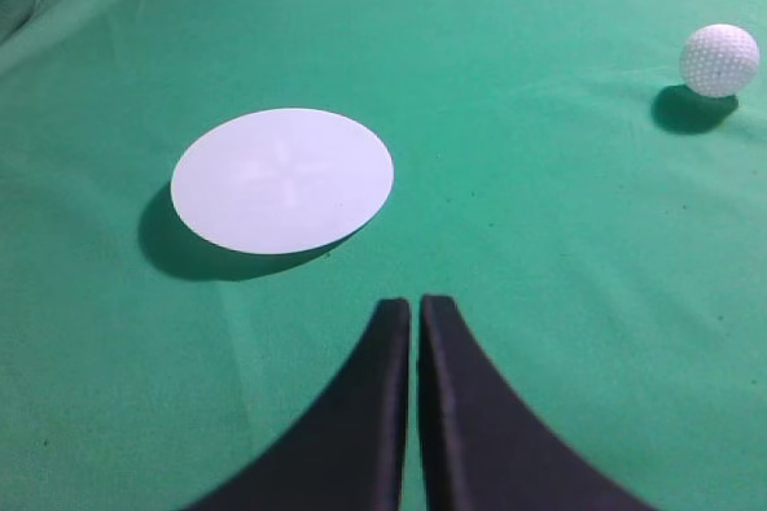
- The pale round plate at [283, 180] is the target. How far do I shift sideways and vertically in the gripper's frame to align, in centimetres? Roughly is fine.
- 7 centimetres left; 5 centimetres down.
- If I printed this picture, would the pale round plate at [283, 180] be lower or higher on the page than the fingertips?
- Higher.
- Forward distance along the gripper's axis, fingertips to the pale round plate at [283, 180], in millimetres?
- 226 millimetres.
